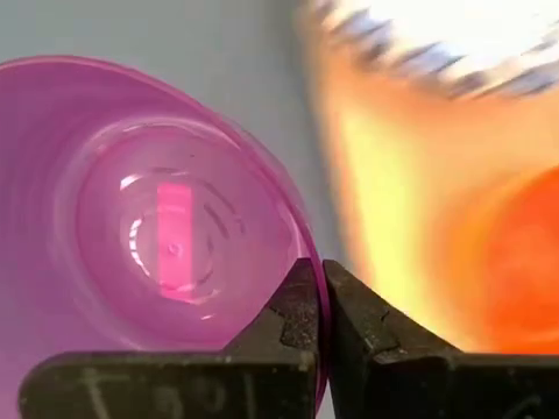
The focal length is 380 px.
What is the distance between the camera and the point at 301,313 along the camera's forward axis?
7.1cm

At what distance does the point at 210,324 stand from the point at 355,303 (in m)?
0.093

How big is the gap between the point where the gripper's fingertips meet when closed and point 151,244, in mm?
76

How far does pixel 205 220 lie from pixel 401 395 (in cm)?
11.1

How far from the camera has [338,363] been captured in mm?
79

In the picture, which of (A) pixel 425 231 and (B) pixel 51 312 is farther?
(A) pixel 425 231

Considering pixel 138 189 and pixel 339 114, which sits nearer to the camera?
pixel 138 189

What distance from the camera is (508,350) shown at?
23.1 centimetres

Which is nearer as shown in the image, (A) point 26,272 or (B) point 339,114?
(A) point 26,272

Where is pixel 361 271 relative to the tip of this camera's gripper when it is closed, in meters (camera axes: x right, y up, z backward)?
(0.040, -0.020, -0.123)

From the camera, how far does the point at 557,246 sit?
228 millimetres

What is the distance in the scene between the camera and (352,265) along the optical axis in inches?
9.15

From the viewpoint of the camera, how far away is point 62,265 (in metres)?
0.155

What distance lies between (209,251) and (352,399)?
0.302 feet

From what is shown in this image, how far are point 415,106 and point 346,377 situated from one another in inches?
7.58

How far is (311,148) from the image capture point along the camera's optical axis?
0.272 m

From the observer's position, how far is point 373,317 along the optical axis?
0.229 ft

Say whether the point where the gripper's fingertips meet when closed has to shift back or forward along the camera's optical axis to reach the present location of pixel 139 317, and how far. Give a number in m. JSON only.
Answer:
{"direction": "forward", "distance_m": 0.048}

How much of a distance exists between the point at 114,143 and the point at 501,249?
0.223 m

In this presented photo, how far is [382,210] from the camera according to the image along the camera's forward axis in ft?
0.753

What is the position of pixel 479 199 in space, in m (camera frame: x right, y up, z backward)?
(0.122, 0.006, -0.227)

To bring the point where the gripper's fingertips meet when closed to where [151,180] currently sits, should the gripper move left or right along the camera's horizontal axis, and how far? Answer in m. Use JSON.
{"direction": "left", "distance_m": 0.061}

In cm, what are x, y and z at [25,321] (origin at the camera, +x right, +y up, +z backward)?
(-10.0, -4.4, -14.6)

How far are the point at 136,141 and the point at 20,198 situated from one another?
0.164 ft

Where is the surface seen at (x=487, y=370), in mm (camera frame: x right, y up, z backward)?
(19, -15, -34)
